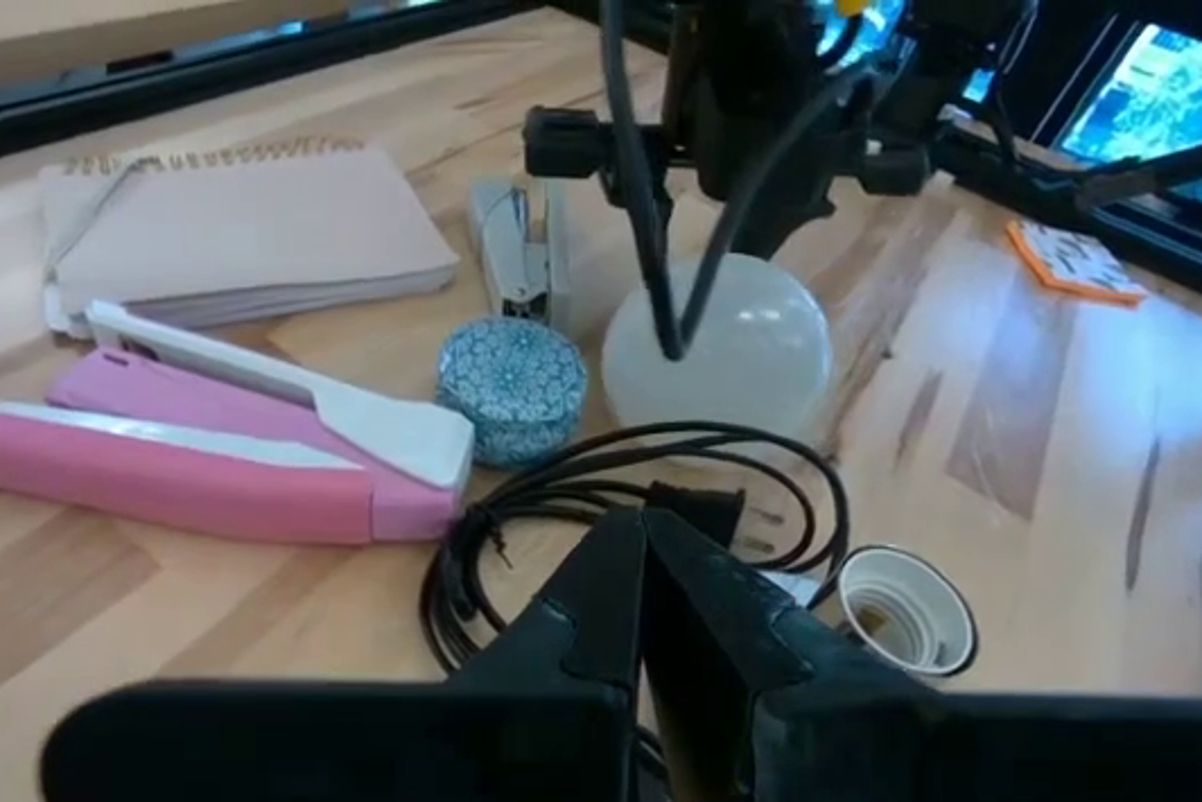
<question>What's the camera depth reading for the blue round tin in centimeters? Format: JSON</question>
<answer>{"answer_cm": 28.1}</answer>
<question>How far off is the lightbulb from whoever took this picture in centimeters? Format: JSON</question>
<answer>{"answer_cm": 30.2}</answer>
<question>Measure the width of the blue round tin from the image. In centimeters, please. Format: JSON</question>
<answer>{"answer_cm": 5.7}</answer>
